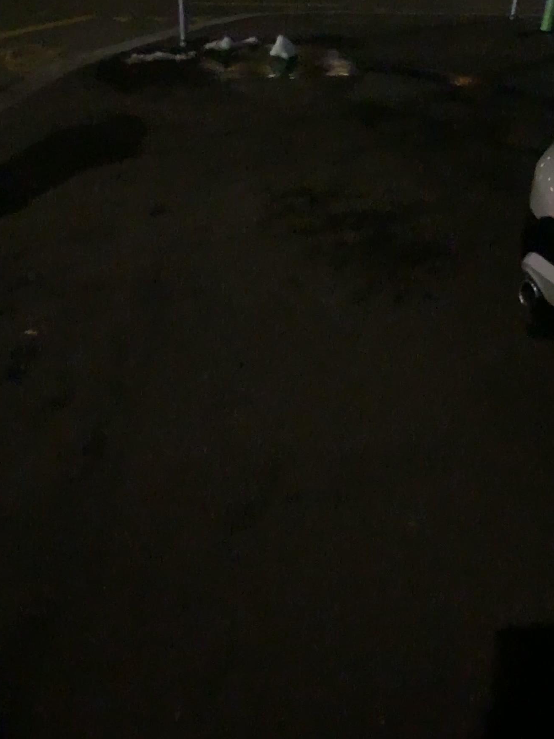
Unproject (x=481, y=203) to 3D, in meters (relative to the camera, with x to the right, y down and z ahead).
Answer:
(1.08, -0.88, 3.55)

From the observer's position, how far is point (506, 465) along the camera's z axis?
6.24 ft

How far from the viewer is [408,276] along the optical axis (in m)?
2.83

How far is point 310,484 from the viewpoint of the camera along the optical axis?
1.80 metres

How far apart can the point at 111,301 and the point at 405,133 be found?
111 inches

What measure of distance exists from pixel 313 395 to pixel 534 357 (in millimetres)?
833

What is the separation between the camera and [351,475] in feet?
6.05

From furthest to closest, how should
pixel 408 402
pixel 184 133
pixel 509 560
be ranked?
pixel 184 133 > pixel 408 402 > pixel 509 560

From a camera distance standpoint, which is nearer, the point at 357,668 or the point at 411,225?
the point at 357,668

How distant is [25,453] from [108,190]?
195cm

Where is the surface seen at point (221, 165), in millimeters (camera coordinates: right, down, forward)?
(-314, -1164, 3832)

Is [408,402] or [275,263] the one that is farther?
[275,263]

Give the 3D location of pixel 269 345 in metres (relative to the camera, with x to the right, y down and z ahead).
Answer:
(-0.03, -0.08, 2.34)

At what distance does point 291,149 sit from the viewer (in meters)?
4.14

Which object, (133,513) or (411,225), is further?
(411,225)

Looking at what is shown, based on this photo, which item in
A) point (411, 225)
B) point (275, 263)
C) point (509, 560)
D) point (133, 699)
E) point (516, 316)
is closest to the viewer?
point (133, 699)

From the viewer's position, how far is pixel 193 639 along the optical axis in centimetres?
143

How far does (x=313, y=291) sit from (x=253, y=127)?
226cm

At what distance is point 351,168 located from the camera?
3.91 meters

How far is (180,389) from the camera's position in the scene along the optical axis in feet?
6.92

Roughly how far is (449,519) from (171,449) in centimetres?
77

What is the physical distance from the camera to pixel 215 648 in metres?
1.41

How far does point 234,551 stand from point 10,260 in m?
1.76
